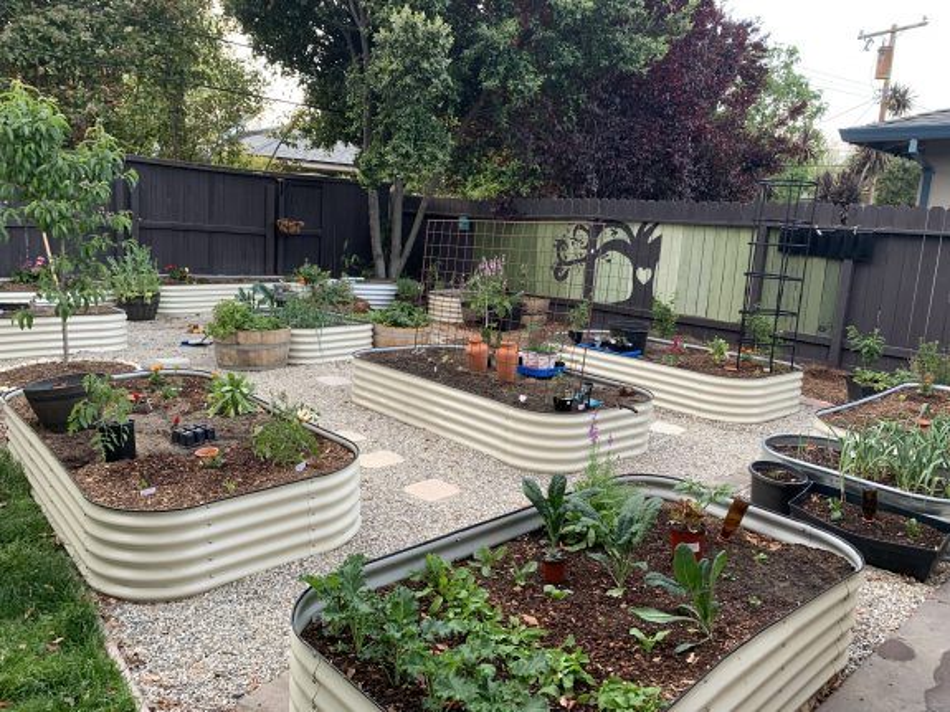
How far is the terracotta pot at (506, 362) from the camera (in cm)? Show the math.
Endpoints: (506, 342), (506, 382)
True size ≈ 31.6 cm
Size in pixels = 382 - 342 = 40 px
Focal length ≈ 720 px
Distance = focal length × true size / size in pixels = 720 × 31.6 / 40 = 568.8 cm
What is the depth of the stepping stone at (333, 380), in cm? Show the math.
Endpoints: (315, 380), (350, 380)
True size ≈ 33.2 cm
Size in pixels = 350 - 315 = 35 px
Distance = focal length × true size / size in pixels = 720 × 33.2 / 35 = 683.0 cm
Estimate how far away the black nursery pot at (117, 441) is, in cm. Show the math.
Endpoints: (116, 422), (116, 461)
True size ≈ 19.6 cm
Size in pixels = 461 - 422 = 39 px
Distance = focal length × true size / size in pixels = 720 × 19.6 / 39 = 361.8 cm
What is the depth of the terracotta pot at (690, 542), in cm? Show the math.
Endpoints: (669, 542), (705, 542)
True size ≈ 14.4 cm
Size in pixels = 705 - 669 = 36 px
Distance = focal length × true size / size in pixels = 720 × 14.4 / 36 = 288.0 cm
